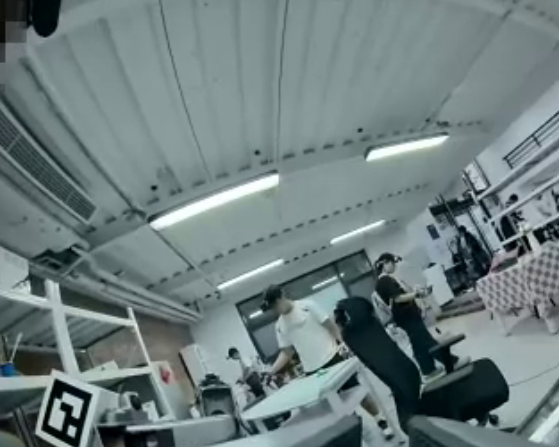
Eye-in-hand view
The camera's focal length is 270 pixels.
<question>Give the depth of point (511, 81) relative to the camera. (Unit: feet) Round it.</question>
<answer>8</answer>
<question>How much distance lies between point (511, 81) and point (188, 226), point to point (feet)? Round it.</question>
<answer>15</answer>
<question>i need the depth for point (445, 397)
(Unit: feet) Round it.</question>
<answer>3</answer>
<question>Report the depth value at point (293, 79). (Unit: feet) Round it.</question>
<answer>7</answer>
<question>Can you tell how far point (218, 109) is from the camera (feet)? Round it.</question>
<answer>7</answer>
